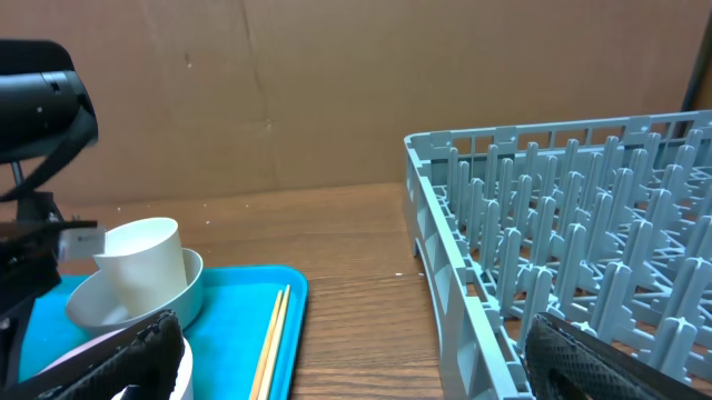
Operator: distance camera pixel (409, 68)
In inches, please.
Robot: 21.6
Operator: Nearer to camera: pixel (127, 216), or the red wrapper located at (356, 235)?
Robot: Red wrapper not found.
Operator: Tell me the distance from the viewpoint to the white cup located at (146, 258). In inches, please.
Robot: 12.7
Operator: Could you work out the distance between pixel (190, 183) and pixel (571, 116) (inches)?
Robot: 25.6
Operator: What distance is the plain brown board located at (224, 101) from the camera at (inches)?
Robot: 22.4
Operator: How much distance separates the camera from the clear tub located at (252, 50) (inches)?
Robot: Not found.
